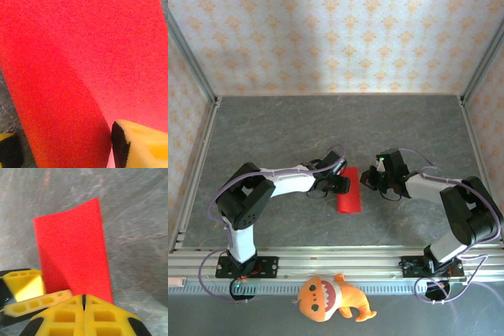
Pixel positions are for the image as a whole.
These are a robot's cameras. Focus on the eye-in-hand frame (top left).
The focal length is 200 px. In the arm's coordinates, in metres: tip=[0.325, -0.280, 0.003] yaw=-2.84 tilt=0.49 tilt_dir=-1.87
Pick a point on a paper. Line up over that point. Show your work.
Paper: at (70, 25)
Spot straight below the gripper: (60, 130)
Gap right in the picture ≈ 0.006 m
Gap up in the picture ≈ 0.049 m
Picture right, in the arm's axes = (cos(yaw), sin(yaw)) = (cos(-2.84), sin(-2.84)) = (-0.955, -0.297)
Picture up, in the arm's axes = (-sin(yaw), cos(yaw)) = (0.297, -0.955)
Move = gap right · picture right + gap up · picture up = 0.006 · (-0.955, -0.297) + 0.049 · (0.297, -0.955) = (0.009, -0.049) m
Goal = tip + move = (0.325, -0.280) + (0.009, -0.049) = (0.334, -0.329) m
Distance to move = √(0.009² + (-0.049)²) = 0.050 m
Lined up to begin with (within 0.02 m)? 0.050 ≥ 0.02, so no
